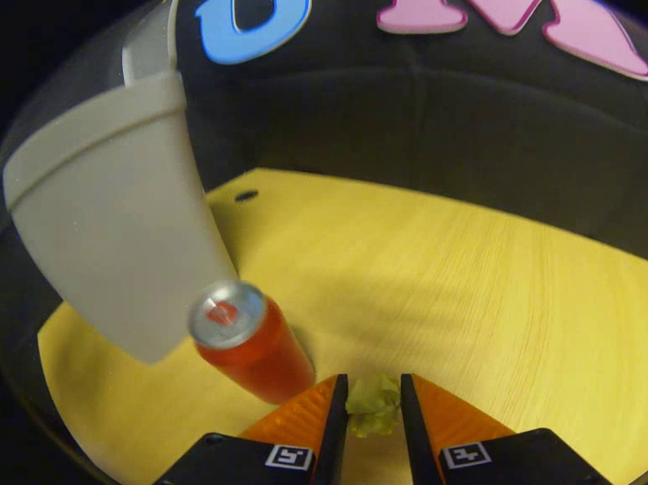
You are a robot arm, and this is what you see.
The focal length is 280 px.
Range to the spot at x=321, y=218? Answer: 41.5 cm
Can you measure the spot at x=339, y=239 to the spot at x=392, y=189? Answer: 17.8 cm
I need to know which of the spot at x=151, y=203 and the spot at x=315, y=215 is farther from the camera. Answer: the spot at x=315, y=215
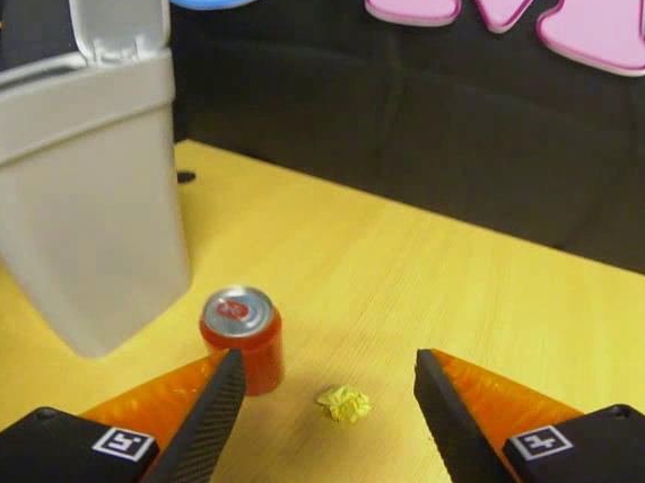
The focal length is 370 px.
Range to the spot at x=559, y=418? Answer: 7.9 cm
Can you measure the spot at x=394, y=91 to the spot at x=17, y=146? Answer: 44.2 cm
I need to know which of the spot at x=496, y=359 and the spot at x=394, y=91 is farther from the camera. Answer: the spot at x=394, y=91
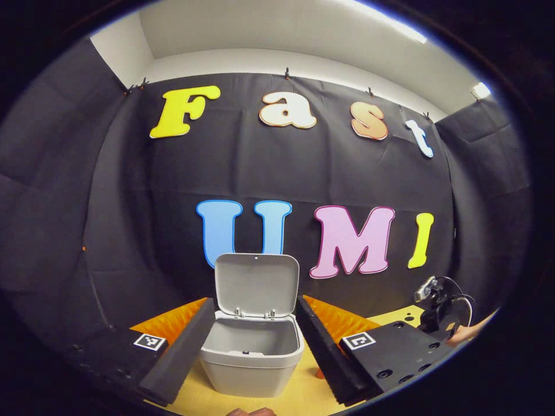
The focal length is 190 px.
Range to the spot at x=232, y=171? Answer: 63.3 cm
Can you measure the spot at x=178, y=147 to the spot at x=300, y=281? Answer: 75.4 cm
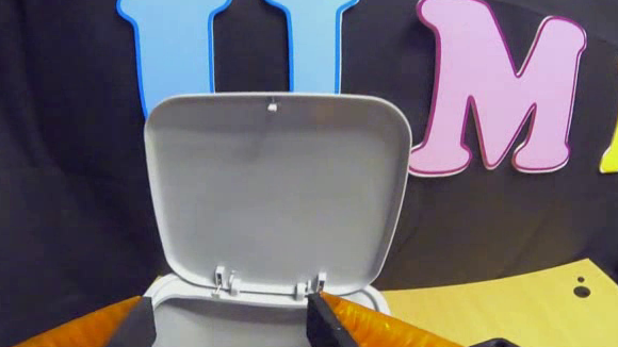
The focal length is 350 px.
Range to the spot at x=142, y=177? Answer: 49.3 cm
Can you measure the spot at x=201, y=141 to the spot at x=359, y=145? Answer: 10.9 cm
